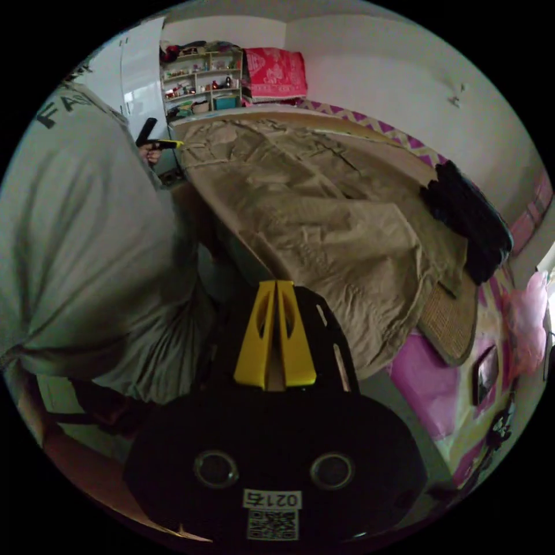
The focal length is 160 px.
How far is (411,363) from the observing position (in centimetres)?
21.3

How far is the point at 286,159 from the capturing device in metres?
0.363

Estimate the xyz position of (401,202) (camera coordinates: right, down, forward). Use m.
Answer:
(0.312, -0.203, 0.320)

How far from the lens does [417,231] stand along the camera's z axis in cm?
27.1

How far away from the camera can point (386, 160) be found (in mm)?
502

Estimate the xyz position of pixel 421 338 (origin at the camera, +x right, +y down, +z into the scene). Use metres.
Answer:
(0.265, 0.104, 0.226)

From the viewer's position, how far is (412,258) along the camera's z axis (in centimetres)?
22.8

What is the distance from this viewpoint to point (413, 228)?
10.79 inches

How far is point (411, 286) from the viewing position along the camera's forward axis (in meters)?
0.206

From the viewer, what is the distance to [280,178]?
1.064 ft

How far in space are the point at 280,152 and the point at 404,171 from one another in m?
0.552

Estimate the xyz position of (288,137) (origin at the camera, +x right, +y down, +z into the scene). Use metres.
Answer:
(0.037, -0.531, 0.470)

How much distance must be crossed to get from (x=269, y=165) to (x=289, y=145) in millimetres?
179

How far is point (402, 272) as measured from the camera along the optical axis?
8.64 inches

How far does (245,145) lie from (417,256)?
546 millimetres

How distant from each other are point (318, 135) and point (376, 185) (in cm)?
44.0

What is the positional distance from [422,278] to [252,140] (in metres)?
0.616

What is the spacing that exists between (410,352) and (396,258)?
16.8 cm
